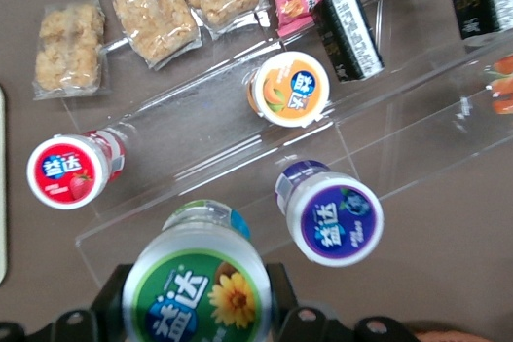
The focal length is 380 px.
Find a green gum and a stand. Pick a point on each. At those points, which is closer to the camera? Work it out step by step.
Green gum: at (196, 307), depth ≈ 13.2 cm
Stand: at (204, 168), depth ≈ 44.6 cm
Compare the depths: 13.2 < 44.6
Answer: green gum
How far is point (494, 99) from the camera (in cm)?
29.3
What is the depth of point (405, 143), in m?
0.45
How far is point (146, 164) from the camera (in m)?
0.44
